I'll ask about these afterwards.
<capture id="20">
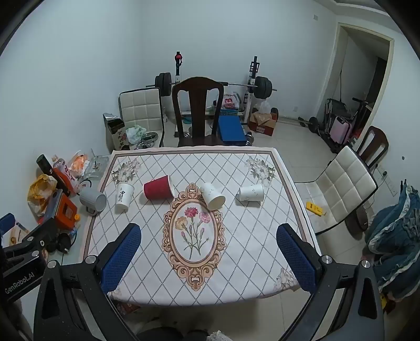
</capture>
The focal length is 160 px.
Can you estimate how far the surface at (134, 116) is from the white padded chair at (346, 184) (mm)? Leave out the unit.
1804
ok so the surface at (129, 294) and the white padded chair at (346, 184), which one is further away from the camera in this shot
white padded chair at (346, 184)
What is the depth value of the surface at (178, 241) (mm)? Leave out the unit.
500
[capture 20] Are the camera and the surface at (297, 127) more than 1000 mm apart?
yes
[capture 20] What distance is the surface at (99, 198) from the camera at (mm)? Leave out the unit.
515
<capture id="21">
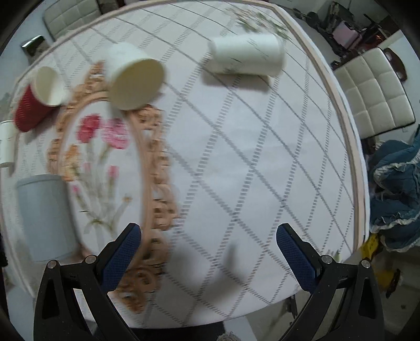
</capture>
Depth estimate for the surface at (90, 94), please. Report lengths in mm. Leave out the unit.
173
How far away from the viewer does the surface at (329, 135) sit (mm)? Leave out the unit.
207
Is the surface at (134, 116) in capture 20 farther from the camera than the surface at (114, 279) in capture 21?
yes
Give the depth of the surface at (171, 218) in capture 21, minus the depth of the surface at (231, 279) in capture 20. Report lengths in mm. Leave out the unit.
-245
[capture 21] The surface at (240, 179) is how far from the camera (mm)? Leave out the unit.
187
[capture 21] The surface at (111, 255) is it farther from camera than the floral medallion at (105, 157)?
no
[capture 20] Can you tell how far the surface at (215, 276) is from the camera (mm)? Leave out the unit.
427
